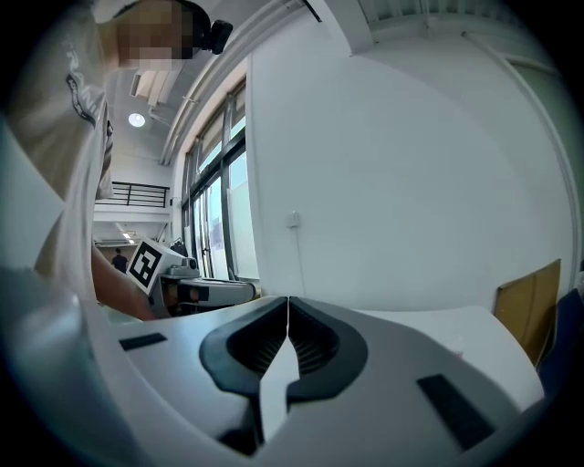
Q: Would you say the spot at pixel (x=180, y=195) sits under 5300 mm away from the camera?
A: Yes.
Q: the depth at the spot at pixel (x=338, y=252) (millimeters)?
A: Somewhere near 672 mm.
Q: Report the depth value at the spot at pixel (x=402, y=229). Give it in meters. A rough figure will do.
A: 0.50 m from the camera.
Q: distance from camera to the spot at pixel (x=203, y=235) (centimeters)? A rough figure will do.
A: 223 cm.
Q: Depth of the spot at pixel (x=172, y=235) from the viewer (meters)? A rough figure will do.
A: The depth is 3.11 m.
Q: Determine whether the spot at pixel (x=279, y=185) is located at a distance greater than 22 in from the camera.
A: Yes.
